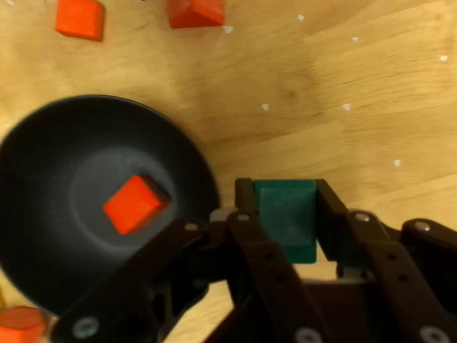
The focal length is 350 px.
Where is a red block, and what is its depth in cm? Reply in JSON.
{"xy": [132, 204], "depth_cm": 27.8}
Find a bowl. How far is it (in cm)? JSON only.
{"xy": [36, 157], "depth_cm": 26.9}
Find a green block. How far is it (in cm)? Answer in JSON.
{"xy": [288, 219], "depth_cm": 15.5}
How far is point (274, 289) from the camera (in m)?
0.08
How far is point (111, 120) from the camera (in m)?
0.27
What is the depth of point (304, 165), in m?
0.32
